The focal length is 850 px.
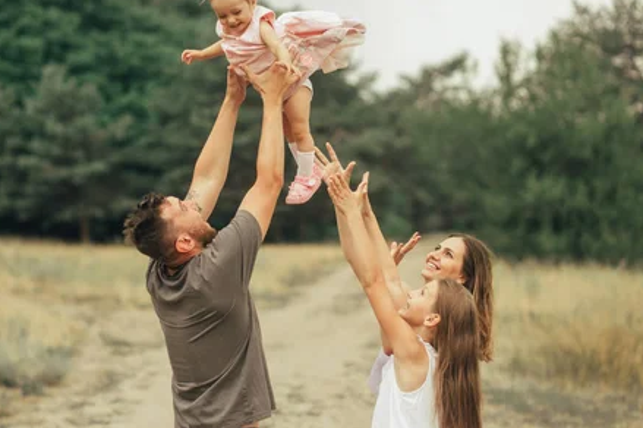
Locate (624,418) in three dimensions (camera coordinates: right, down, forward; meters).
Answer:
(2.96, 2.00, 8.41)

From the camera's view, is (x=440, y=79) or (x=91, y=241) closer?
(x=91, y=241)

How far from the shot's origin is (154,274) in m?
3.32

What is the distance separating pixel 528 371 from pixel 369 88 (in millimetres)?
30484

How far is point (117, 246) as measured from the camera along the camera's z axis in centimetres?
2978

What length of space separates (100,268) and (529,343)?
11391 mm

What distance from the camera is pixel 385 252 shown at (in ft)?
12.4

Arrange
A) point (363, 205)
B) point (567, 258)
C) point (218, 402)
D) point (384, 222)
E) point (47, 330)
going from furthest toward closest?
point (384, 222), point (567, 258), point (47, 330), point (363, 205), point (218, 402)

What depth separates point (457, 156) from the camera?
30.1 m

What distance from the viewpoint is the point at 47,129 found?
29.4 meters

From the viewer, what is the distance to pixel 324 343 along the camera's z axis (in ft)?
42.2

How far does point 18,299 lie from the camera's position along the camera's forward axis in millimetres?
13781

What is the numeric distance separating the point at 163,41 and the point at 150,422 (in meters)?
33.2

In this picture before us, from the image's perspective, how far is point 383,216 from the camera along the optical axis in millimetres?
44082

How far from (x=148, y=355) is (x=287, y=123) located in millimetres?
8262

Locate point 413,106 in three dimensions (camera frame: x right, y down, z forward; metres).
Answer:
(5.17, -6.04, 48.40)

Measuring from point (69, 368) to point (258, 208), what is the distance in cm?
794

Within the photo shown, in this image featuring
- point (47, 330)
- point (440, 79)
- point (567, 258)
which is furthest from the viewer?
point (440, 79)

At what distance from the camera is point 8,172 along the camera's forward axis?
99.9 feet

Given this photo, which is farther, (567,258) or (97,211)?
(97,211)

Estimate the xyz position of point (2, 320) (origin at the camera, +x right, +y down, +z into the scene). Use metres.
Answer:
(-4.36, 1.45, 11.42)

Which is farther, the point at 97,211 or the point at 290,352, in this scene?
the point at 97,211

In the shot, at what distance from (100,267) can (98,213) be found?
1228 cm
